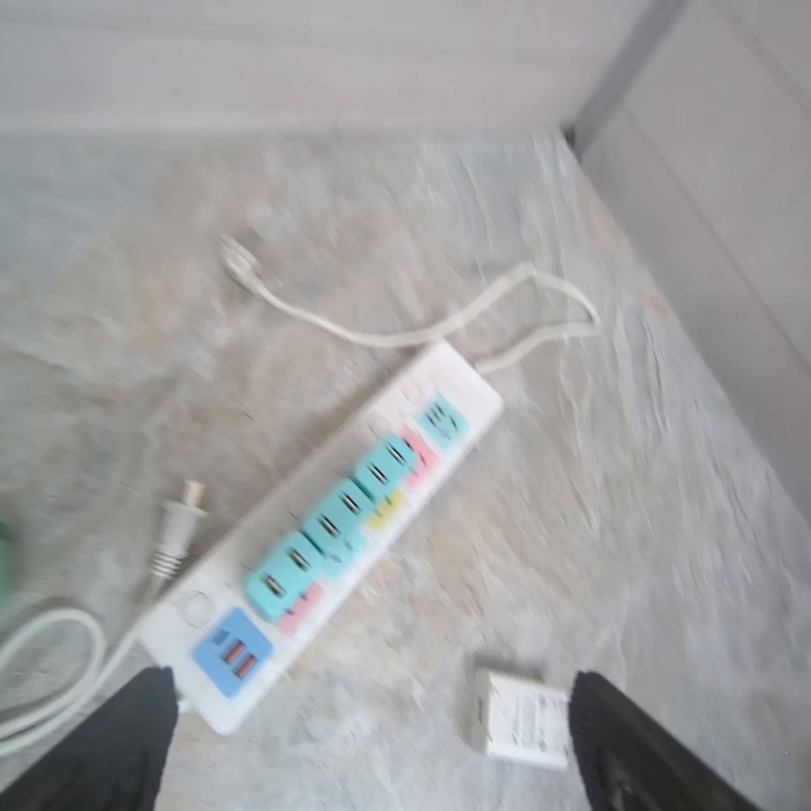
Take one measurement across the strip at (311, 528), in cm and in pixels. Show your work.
Real size ≈ 7.9 cm
Edges: (271, 493), (364, 576)
Size in the image = √((364 - 271)² + (576 - 493)²) = 125 px
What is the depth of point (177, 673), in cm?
24.8
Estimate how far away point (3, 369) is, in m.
0.305
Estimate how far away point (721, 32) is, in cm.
48.5
